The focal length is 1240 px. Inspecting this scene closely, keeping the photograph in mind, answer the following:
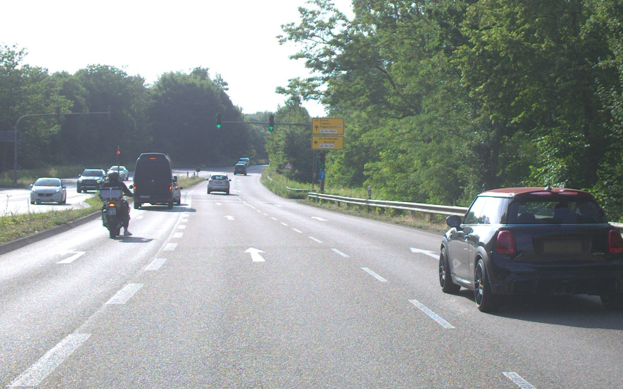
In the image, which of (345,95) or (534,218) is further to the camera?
(345,95)

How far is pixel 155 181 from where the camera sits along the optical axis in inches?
2447

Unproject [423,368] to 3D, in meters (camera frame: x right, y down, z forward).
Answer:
(0.90, 1.40, 10.04)

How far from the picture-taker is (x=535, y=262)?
43.2 ft

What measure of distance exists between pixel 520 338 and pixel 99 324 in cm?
438

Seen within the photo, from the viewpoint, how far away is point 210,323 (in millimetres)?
13267

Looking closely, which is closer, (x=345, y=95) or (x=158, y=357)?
(x=158, y=357)

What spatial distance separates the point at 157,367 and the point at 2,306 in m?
5.46

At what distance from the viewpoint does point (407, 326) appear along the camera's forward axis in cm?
1314

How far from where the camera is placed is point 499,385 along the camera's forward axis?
9.45 metres

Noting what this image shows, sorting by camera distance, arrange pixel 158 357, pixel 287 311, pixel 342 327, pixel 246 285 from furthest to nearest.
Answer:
1. pixel 246 285
2. pixel 287 311
3. pixel 342 327
4. pixel 158 357

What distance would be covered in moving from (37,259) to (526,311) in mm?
13139

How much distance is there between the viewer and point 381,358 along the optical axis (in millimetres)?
10729

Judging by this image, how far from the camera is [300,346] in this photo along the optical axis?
38.0ft

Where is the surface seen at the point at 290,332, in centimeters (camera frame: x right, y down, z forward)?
(-21, 139, 1258)

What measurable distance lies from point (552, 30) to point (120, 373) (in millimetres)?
24800

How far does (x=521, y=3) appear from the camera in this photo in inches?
1349

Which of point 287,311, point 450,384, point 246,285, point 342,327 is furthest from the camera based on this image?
point 246,285

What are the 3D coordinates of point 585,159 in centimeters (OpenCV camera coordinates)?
(779, -100, 3547)

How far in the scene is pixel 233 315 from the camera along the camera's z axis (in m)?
14.0

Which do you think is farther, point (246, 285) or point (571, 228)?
point (246, 285)

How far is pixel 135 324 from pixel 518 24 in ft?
80.7

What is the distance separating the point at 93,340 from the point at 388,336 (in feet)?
9.42
